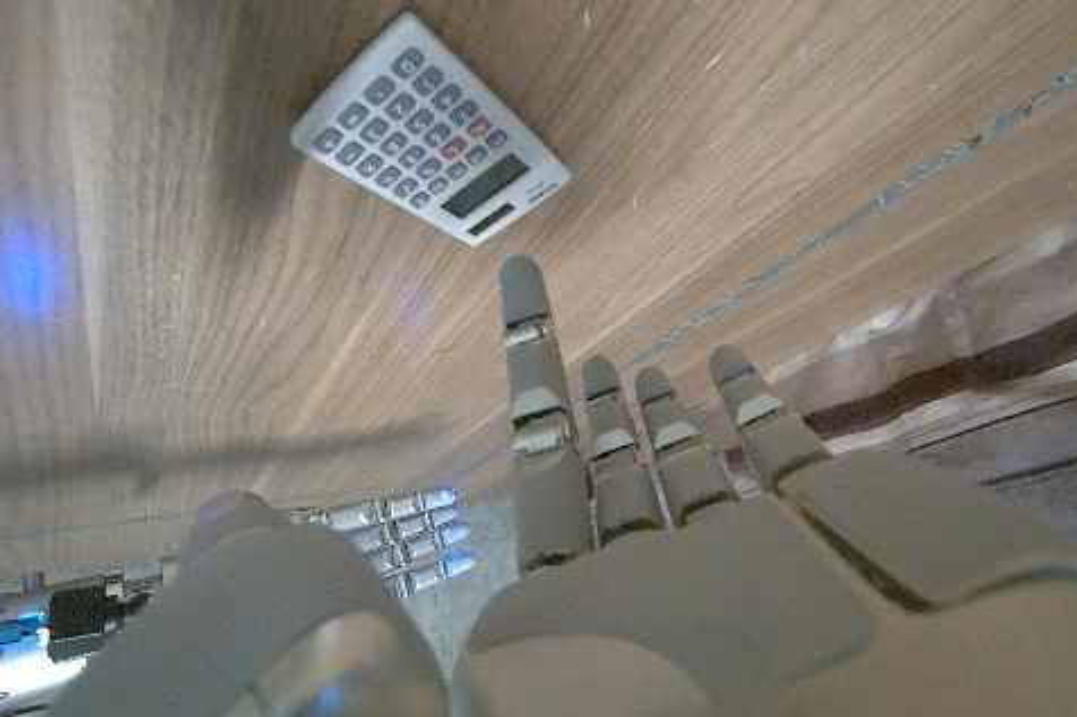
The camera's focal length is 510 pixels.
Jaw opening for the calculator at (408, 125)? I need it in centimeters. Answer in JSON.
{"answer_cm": 5.2}

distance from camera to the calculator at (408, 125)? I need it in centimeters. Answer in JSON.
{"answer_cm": 16.1}

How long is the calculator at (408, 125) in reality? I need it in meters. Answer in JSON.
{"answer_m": 0.081}

